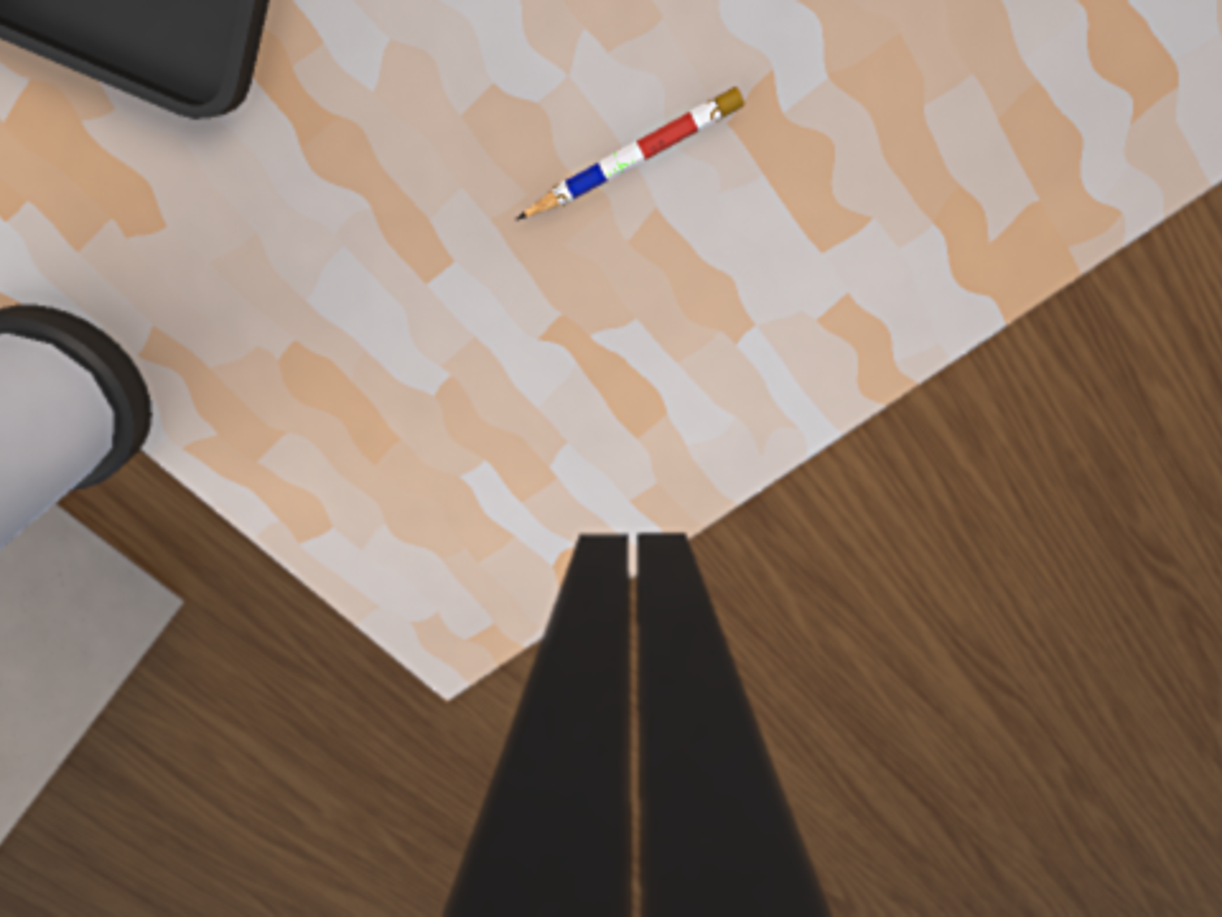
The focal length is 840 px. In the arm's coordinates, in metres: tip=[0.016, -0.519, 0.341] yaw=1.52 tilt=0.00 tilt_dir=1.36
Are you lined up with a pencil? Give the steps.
Pencil: at (640, 151)
Spot straight below the gripper: (626, 172)
Error right in the picture ≈ 0.005 m
Error up in the picture ≈ 0.010 m
Picture right, in the arm's axes = (cos(yaw), sin(yaw)) = (cos(1.52), sin(1.52)) = (0.051, 0.999)
Picture up, in the arm's axes = (-sin(yaw), cos(yaw)) = (-0.999, 0.051)
Move = error right · picture right + error up · picture up = 0.005 · (0.051, 0.999) + 0.010 · (-0.999, 0.051) = (-0.010, 0.006) m
Goal = tip + move = (0.016, -0.519) + (-0.010, 0.006) = (0.006, -0.513) m
Distance to move = √((-0.010)² + 0.006²) = 0.012 m
Lined up (within 0.02 m)? 0.012 < 0.02, so yes
